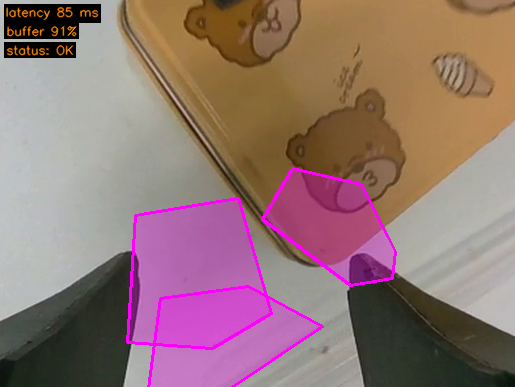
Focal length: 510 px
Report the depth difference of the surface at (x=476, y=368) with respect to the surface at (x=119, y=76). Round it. -0.16m.
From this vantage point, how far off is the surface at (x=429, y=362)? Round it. 0.08m.
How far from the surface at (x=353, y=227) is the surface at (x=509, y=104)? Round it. 0.08m.
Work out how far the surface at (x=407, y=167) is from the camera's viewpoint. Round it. 0.19m.
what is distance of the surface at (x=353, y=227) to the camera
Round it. 0.18m.
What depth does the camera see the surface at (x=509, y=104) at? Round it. 0.20m.
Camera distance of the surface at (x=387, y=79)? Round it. 0.19m.
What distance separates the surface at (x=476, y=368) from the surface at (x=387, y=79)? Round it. 0.13m.
